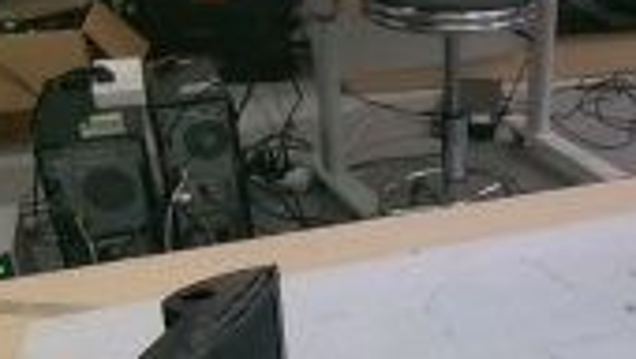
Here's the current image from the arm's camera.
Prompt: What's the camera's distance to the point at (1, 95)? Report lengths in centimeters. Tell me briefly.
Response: The estimated depth of the point at (1, 95) from the camera is 261.1 cm.

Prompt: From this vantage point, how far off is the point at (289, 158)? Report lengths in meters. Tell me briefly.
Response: In camera coordinates, the point at (289, 158) has a depth of 2.203 m.

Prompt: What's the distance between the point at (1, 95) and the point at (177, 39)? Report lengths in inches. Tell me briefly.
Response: From the point at (1, 95) to the point at (177, 39) it is 21.4 in.

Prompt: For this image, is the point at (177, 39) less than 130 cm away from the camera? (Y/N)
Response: N

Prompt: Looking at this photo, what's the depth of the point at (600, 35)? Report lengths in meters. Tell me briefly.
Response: Relative to the camera, the point at (600, 35) sits at a depth of 2.831 m.

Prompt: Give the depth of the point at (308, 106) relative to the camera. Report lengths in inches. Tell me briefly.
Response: The range from the camera to the point at (308, 106) is 104.1 in.

